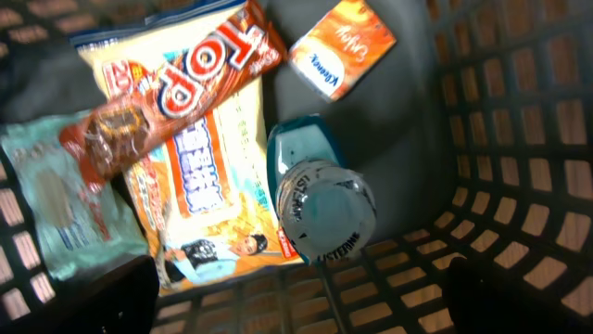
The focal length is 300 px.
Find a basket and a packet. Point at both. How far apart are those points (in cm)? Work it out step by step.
Basket: pixel (460, 124), depth: about 25.1 cm
Packet: pixel (348, 40), depth: about 23.5 cm
Gap in the image plane: about 11.5 cm
Depth gap = 25.1 - 23.5 = 1.6 cm
Distance = sqrt(gap in the image plane^2 + depth gap^2) = sqrt(11.5^2 + 1.6^2) = 11.6 cm
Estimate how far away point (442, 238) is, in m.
0.247
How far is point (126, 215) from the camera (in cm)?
23.7
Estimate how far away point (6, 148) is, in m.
0.221
